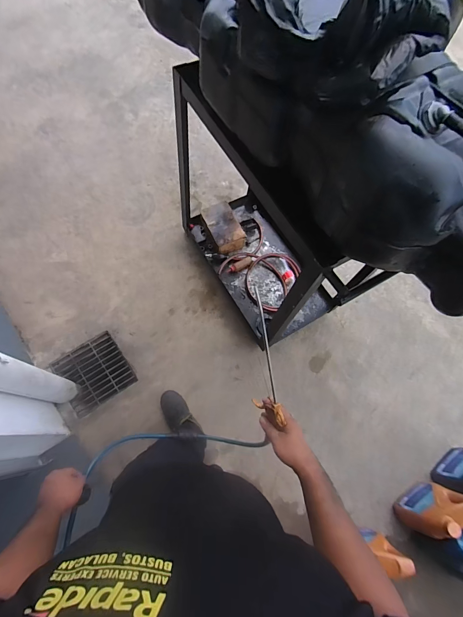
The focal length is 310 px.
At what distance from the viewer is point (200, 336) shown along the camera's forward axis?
160.1 cm

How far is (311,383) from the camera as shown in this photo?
165.9 cm

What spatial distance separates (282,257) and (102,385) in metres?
1.111

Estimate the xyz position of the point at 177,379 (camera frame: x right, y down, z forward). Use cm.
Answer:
(-27.2, 35.8, 155.6)

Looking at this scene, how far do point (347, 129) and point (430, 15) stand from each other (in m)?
0.211

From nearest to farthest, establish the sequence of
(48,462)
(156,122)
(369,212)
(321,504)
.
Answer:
1. (321,504)
2. (369,212)
3. (48,462)
4. (156,122)

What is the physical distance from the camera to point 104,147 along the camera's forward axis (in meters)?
2.054

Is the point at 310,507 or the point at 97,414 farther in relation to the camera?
the point at 97,414

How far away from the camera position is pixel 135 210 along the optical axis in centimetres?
191.0

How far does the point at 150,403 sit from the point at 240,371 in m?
0.471

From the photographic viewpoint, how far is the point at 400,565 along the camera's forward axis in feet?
3.687

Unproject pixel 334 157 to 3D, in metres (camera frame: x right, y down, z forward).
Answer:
(0.213, -0.314, 0.674)

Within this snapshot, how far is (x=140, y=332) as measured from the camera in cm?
162.2

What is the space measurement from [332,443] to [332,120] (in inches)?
56.88

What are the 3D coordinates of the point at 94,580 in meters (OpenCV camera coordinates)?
(-0.104, 0.207, 0.226)

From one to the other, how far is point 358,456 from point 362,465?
0.042 metres

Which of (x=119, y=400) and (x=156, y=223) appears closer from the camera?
(x=119, y=400)

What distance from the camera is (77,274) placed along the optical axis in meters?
1.616

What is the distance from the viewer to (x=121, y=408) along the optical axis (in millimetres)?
1479

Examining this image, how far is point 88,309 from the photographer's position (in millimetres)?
1620

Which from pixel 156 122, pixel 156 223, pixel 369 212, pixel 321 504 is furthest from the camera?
pixel 156 122

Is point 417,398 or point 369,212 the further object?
point 417,398

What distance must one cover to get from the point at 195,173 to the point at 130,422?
59.18 inches
